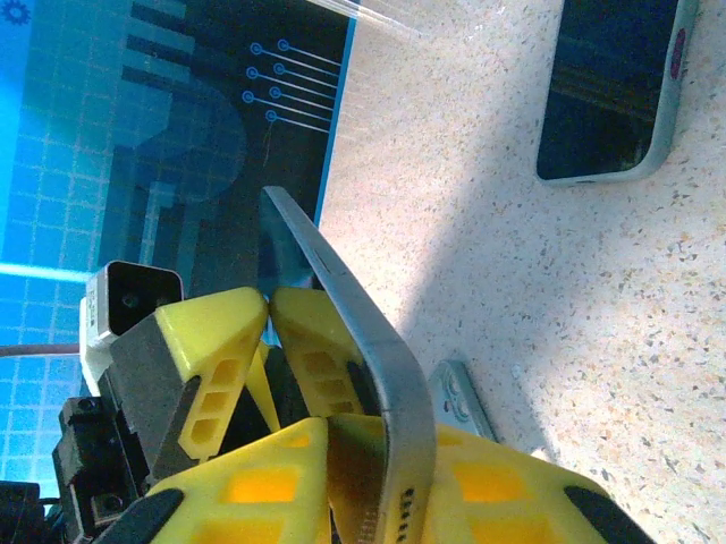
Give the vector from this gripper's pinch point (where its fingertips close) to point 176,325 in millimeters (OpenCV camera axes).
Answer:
(-69, -17, 65)

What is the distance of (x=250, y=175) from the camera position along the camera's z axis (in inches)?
27.62

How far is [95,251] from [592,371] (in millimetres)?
661

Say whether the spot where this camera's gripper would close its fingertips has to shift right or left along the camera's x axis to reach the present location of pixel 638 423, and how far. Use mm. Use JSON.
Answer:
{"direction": "right", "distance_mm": 117}

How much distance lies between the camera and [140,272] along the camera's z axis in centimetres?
23.0

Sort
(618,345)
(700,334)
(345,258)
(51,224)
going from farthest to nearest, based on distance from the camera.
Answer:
(51,224) > (345,258) > (618,345) > (700,334)

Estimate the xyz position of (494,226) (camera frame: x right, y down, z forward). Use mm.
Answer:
(87, -34, 299)

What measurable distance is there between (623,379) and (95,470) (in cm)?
22.1

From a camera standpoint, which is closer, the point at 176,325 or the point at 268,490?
the point at 268,490

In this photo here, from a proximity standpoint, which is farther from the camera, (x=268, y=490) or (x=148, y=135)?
(x=148, y=135)

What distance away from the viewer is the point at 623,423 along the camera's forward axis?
0.197 m

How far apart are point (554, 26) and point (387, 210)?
0.225 metres

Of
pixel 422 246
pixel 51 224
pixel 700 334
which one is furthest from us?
pixel 51 224

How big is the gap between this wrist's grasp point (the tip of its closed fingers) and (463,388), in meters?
0.213

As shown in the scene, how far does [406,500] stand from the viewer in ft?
0.217

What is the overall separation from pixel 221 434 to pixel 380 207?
1.128 feet

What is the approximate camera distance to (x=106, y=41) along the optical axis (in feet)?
2.006

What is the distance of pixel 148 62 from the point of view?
2.075 ft

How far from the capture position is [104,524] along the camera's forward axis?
6.14 inches

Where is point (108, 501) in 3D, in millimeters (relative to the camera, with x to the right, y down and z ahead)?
(-93, 82, 160)

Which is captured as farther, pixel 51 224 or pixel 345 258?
pixel 51 224

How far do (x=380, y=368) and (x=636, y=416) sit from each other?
175 millimetres

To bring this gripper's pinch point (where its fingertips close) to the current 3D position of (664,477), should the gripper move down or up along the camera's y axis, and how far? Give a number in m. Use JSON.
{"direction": "down", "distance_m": 0.047}

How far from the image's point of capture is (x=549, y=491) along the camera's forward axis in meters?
0.063

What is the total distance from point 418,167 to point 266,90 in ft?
1.305

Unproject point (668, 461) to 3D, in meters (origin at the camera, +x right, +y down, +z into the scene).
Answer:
(0.123, 0.075, 0.177)

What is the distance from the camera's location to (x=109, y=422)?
18.0 cm
